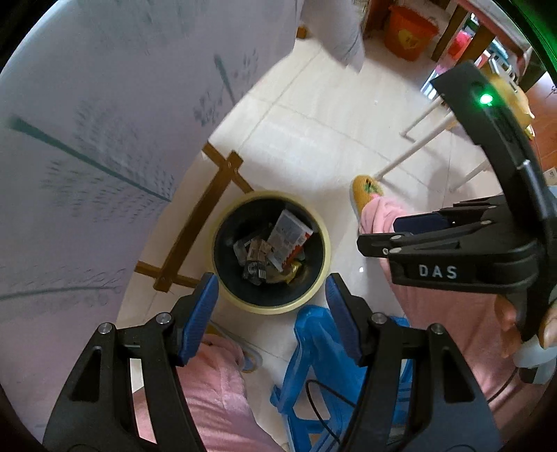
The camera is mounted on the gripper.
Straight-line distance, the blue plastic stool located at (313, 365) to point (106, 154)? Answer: approximately 62.6 centimeters
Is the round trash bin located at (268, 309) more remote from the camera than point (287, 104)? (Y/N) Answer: N
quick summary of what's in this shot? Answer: A view down at a tiled floor with a round bin holding some small items, a blue plastic object, shiny white sheeting on the left, and two black grippers, one held by a person.
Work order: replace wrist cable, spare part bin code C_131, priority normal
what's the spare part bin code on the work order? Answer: C_131
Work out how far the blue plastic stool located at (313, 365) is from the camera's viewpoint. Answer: approximately 48.8 centimeters
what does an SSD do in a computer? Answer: It stores files and programs in flash memory, even when the power is off.
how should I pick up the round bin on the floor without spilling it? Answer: Grip it firmly by the rim and keep it level as you lift.
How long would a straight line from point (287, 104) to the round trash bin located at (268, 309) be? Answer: approximately 77.8 centimeters
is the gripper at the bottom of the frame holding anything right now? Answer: No, its jaws are open and empty.
